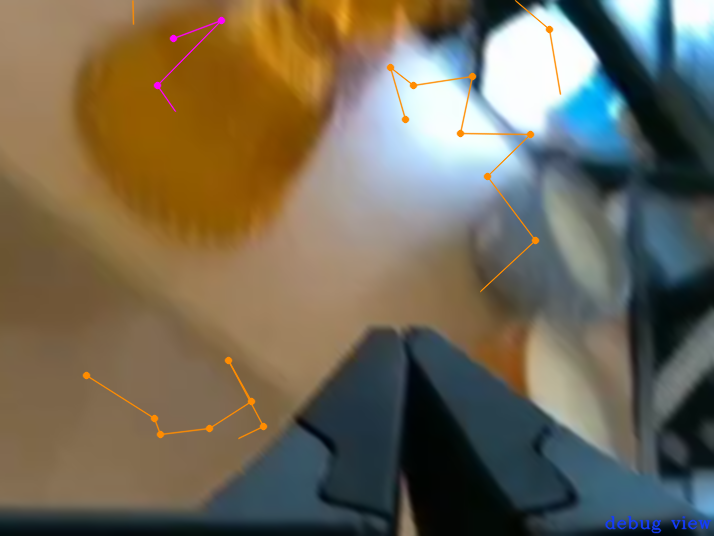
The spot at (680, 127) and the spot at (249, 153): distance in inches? 33.8
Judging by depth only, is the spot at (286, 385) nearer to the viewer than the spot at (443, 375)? No.
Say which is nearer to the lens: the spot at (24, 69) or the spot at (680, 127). spot at (24, 69)
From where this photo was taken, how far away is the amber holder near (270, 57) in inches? 7.3
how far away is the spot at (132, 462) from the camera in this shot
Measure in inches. 12.7
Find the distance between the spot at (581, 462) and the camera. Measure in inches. 2.7
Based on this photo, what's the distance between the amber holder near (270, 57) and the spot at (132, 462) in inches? 8.1
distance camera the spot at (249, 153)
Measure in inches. 7.7
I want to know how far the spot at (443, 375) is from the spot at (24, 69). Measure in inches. 5.8
